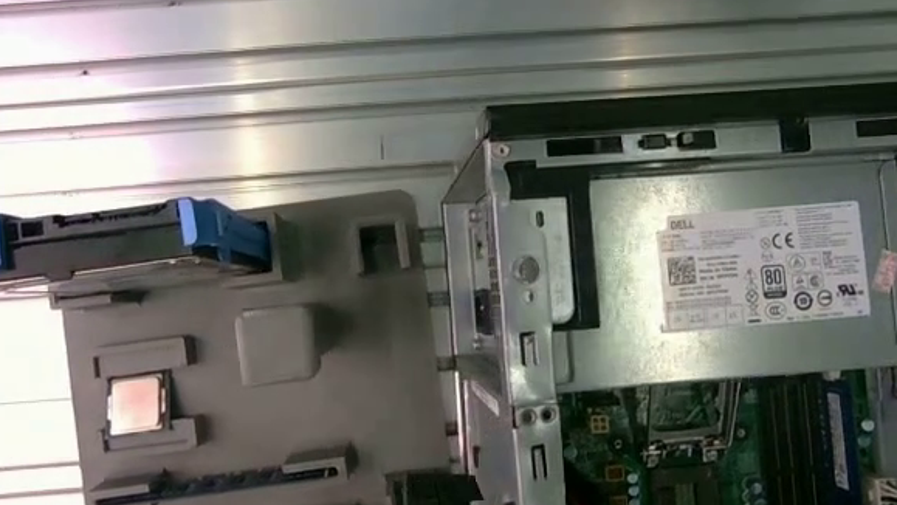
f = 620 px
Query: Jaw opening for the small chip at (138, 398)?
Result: ~34 millimeters
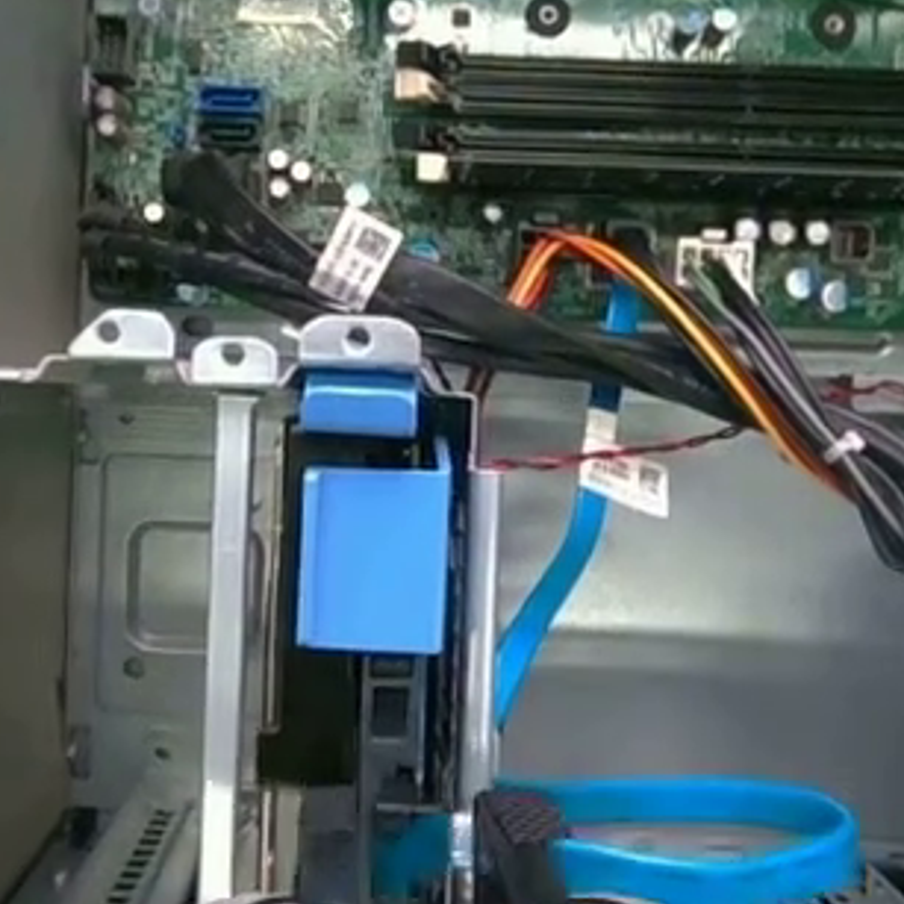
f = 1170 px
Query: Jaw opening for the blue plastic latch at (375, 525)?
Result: ~21 millimeters
